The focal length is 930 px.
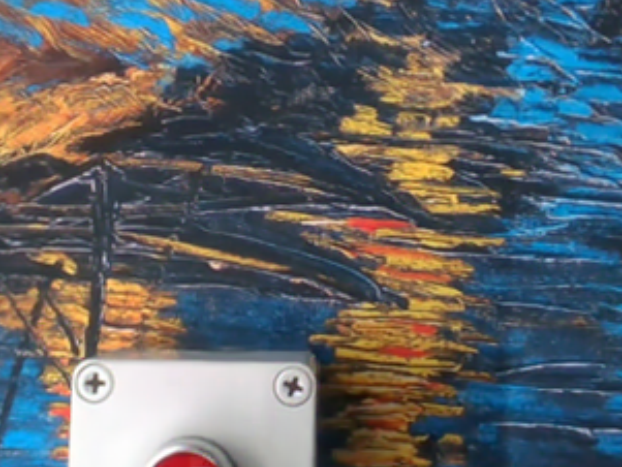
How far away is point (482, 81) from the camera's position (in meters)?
0.340

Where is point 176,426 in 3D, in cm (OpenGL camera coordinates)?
(-3.7, -5.3, -25.9)

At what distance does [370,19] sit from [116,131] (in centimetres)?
10.2

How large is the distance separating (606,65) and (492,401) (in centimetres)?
12.9

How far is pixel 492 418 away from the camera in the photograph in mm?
335

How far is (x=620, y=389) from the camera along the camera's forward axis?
334 mm

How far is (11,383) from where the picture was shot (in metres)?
0.338

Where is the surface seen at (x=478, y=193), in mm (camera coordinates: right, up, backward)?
(61, 15, -338)

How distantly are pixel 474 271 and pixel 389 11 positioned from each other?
10.0cm

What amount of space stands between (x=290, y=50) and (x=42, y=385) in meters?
0.151

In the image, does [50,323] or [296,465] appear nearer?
[296,465]

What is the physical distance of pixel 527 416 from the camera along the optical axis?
0.334 metres

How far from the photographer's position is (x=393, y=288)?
337mm

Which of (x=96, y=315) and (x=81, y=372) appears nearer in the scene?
(x=81, y=372)

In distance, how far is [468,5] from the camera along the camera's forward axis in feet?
1.122

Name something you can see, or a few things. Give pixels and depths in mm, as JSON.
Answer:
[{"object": "grey box", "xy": [193, 430], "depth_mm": 259}]

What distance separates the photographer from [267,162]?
0.340m
